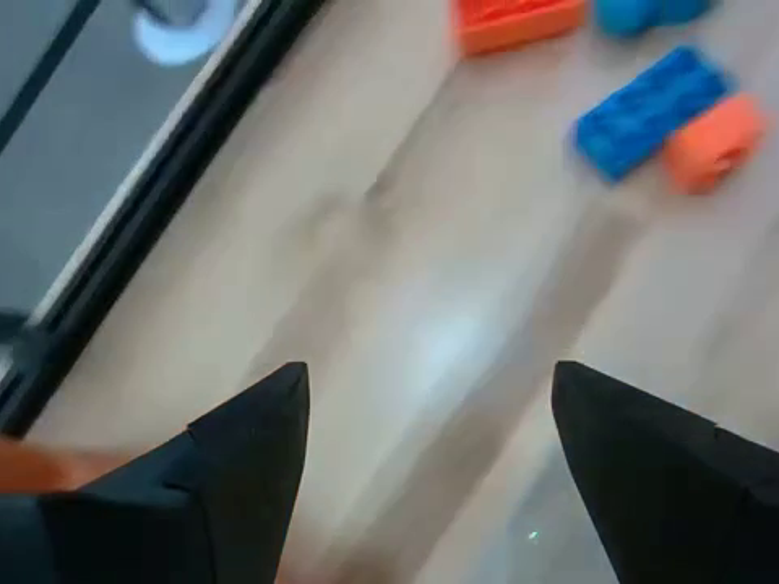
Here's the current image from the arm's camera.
lateral gap from the jaws to the smooth-faced orange block at (713, 143): 130 mm to the right.
the blue block at (624, 130) forward distance from tips along the gripper's pointing direction: 156 mm.
the blue block at (624, 130) horizontal side vs hand: Right.
remaining end effector advance to the smooth-faced orange block at (713, 143): 133 mm.
